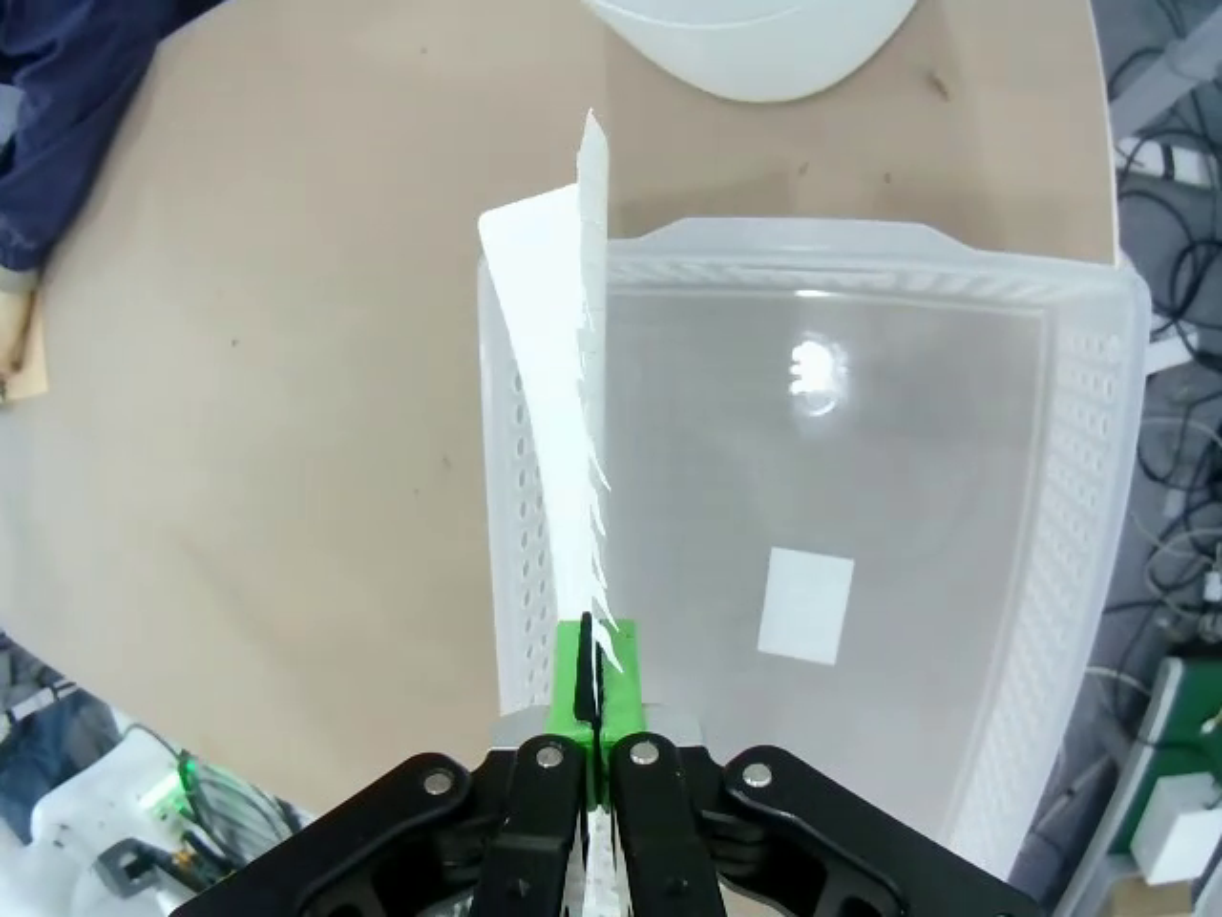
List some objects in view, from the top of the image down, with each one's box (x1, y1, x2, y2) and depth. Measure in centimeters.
1. white plastic container: [584, 0, 915, 101], 21.8 cm
2. white plastic container: [479, 220, 1149, 875], 26.5 cm
3. white square paper: [758, 548, 853, 665], 28.5 cm

